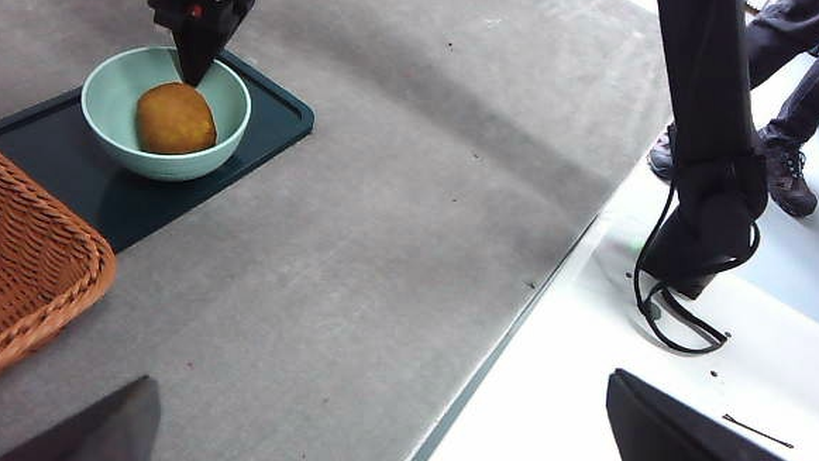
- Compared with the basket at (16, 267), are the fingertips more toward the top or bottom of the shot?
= Bottom
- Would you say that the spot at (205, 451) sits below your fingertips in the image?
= Yes
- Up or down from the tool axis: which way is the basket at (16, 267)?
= Down
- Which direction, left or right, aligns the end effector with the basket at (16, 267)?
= left
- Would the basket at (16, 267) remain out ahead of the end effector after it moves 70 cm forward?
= No
